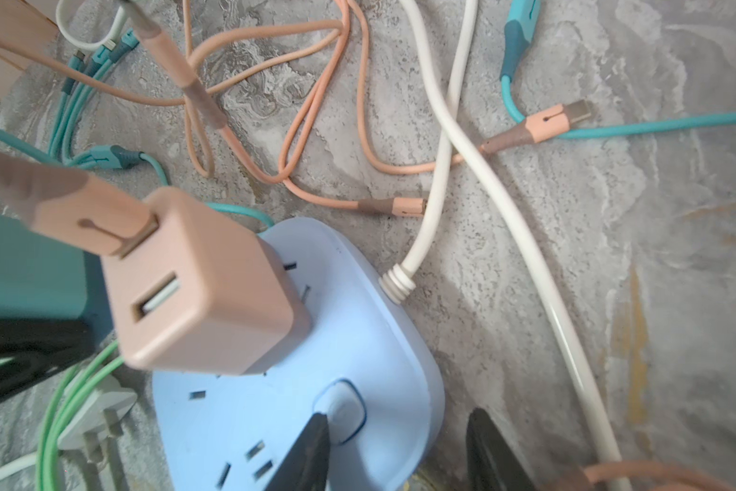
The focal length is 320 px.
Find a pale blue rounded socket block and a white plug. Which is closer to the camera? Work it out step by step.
Pale blue rounded socket block: at (231, 423), depth ≈ 10.9 cm
White plug: at (108, 403), depth ≈ 15.7 cm
Comparison: 10.9 < 15.7
Closer to the camera: pale blue rounded socket block
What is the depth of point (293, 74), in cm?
19.2
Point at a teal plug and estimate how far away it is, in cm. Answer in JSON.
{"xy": [524, 7], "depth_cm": 13.2}
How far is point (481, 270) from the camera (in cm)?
12.7
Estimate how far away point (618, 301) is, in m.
0.109
